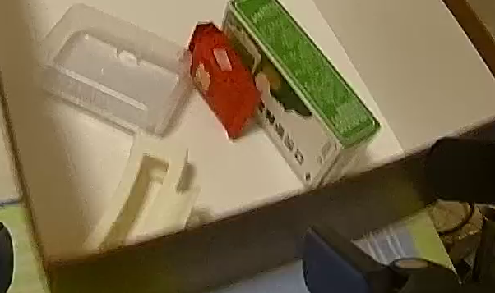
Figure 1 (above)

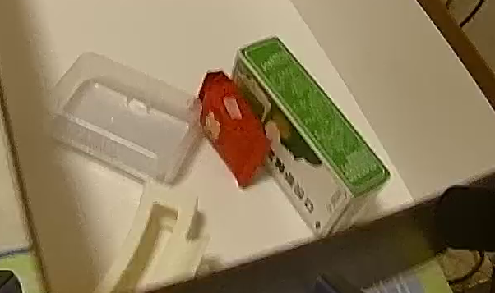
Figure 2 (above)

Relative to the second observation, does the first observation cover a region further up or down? Down.
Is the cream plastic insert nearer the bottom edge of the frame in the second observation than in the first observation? Yes.
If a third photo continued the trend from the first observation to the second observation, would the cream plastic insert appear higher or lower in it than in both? Lower.
